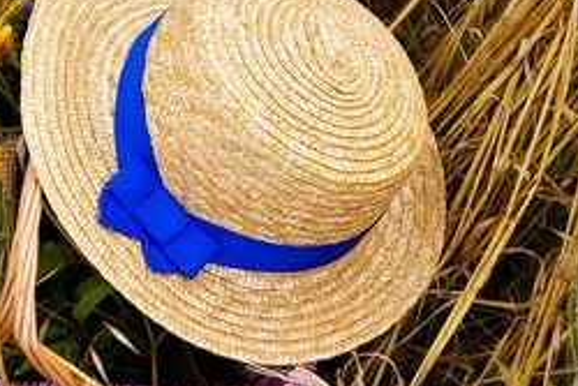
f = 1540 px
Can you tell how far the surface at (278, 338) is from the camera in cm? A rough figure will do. 106cm
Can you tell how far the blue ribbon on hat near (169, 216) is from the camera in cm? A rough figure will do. 103cm
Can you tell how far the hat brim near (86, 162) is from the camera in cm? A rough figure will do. 106cm
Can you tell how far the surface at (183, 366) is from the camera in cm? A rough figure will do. 122cm
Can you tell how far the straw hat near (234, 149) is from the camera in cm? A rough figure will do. 99cm
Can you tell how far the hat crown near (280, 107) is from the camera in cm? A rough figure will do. 99cm
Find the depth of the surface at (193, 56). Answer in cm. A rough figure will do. 101cm
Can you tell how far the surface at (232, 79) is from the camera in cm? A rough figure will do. 99cm
